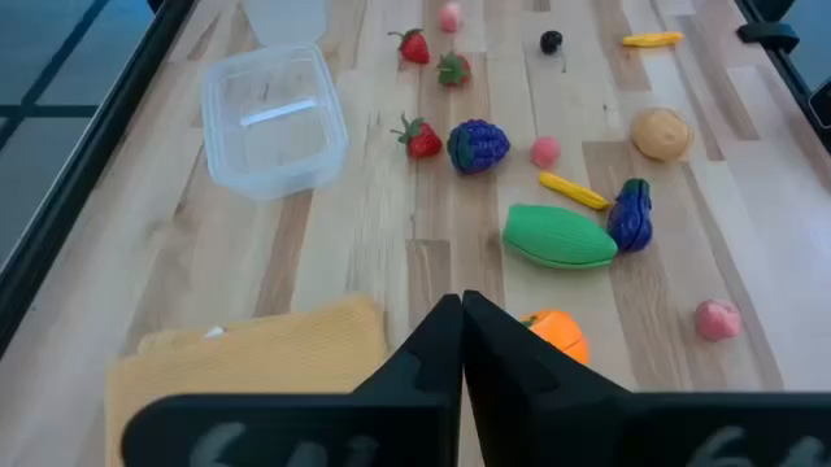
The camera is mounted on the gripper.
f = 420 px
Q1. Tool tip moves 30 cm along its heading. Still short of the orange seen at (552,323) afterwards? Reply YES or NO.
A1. NO.

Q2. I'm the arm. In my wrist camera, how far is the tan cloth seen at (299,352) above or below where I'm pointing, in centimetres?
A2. Down 11.9 cm.

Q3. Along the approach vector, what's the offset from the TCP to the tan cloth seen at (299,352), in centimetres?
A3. Around 15.0 cm.

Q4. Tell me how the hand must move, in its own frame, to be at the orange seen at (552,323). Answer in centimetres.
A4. Right 7.9 cm, then down 9.6 cm, then forward 15.1 cm.

